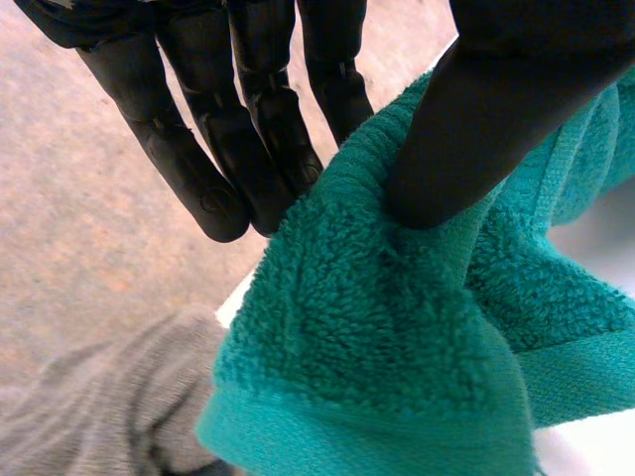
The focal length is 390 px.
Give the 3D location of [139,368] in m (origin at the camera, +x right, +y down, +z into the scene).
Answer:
(-0.118, 0.084, 0.255)

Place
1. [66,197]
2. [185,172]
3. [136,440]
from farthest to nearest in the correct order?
[66,197]
[136,440]
[185,172]

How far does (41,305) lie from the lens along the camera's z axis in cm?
52.0

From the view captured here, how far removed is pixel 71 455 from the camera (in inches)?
8.52

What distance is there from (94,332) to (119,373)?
0.362 metres

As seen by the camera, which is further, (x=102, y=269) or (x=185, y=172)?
(x=102, y=269)

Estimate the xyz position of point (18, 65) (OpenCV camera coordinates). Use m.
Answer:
(-0.367, -0.215, 0.473)

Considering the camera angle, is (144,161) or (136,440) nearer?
(136,440)

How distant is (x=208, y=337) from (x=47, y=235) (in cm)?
36.9

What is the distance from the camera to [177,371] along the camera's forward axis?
25.5cm

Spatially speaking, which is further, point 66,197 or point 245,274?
point 245,274

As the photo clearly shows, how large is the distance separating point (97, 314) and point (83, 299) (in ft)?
0.096

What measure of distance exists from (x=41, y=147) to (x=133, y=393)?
1.349 ft

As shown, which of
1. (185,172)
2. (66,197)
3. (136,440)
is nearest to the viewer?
(185,172)

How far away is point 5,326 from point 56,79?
12.86 inches

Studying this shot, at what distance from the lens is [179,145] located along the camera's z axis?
0.389ft

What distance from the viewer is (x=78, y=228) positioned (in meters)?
0.530

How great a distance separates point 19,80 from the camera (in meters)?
0.474

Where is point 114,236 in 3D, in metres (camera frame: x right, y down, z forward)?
(-0.292, -0.007, 0.555)

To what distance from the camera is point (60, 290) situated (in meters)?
0.528

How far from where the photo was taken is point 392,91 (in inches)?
28.24

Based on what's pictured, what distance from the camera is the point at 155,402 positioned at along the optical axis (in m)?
0.239

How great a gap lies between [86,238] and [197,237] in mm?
154
